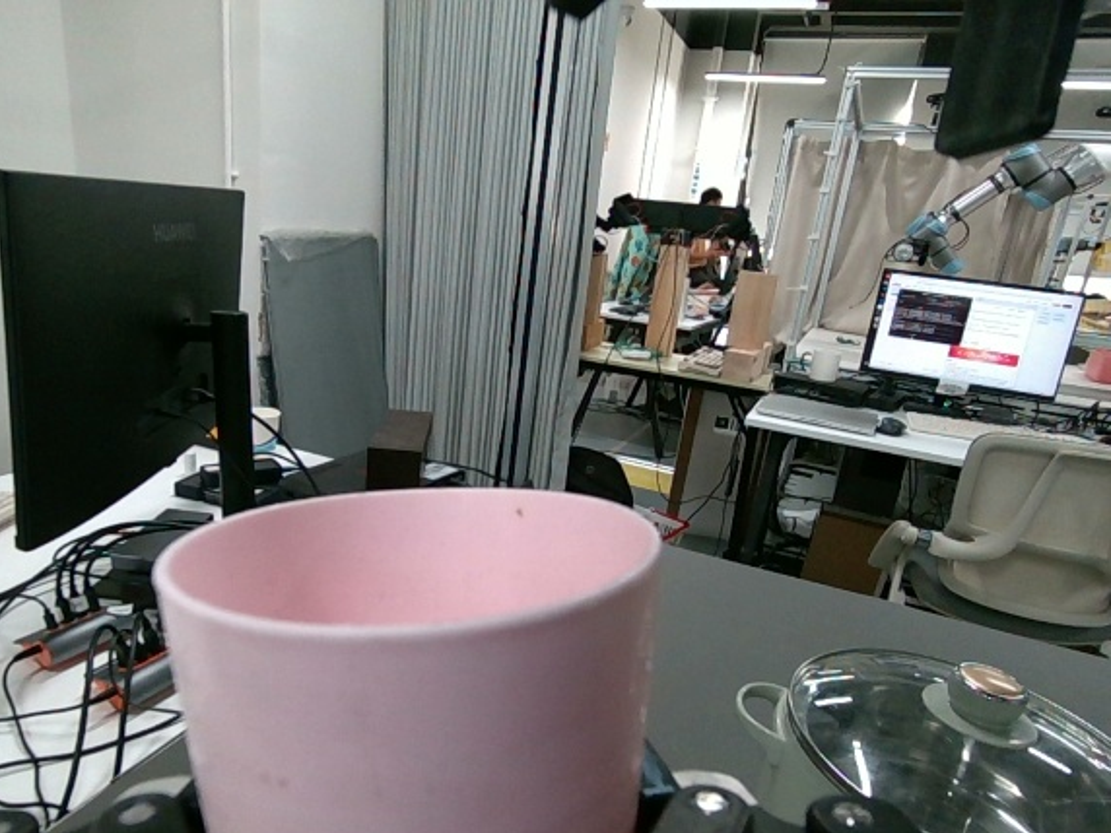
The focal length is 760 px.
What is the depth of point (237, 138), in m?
2.018
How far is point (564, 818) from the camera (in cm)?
9.2
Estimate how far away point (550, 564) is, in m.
0.135
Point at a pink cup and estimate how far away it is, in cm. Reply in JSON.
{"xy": [414, 668], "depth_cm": 8.0}
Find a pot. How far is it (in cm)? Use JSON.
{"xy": [997, 771], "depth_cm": 47.1}
